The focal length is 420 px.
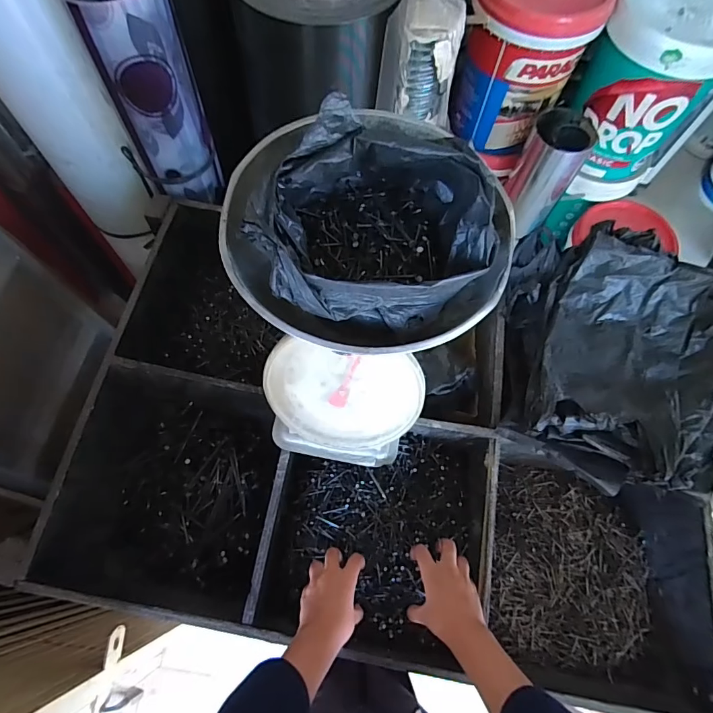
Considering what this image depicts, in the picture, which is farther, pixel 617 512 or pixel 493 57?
pixel 493 57

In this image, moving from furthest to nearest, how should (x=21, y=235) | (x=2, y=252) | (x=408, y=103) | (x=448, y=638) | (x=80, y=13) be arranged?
1. (x=21, y=235)
2. (x=2, y=252)
3. (x=408, y=103)
4. (x=80, y=13)
5. (x=448, y=638)

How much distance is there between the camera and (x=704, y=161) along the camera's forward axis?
198.2 centimetres

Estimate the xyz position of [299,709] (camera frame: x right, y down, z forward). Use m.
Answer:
(-0.051, 0.315, 0.349)

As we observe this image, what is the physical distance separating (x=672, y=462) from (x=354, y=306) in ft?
1.458

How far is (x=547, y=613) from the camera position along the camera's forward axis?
0.617m

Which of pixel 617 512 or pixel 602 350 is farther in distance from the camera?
pixel 617 512

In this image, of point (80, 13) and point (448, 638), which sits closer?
point (448, 638)

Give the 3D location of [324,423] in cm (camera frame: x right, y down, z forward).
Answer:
(-4.3, 8.9, 53.9)

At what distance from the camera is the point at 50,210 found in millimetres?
1138

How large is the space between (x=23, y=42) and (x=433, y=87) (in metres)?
0.608

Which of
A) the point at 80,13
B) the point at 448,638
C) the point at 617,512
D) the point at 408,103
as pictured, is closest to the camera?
the point at 448,638

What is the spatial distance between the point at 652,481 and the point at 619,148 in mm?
1100

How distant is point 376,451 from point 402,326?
0.933ft

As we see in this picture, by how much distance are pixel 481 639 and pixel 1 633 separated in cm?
82.1

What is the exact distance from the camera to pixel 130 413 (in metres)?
0.694

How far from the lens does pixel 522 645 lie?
603 mm

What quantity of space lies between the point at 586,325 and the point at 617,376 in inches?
3.23

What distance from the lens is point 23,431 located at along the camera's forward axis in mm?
1054

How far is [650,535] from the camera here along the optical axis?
655 mm

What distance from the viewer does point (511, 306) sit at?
0.674 metres

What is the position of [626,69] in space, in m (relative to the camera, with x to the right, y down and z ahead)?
(0.640, -0.676, 1.097)

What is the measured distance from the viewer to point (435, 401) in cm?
66.0
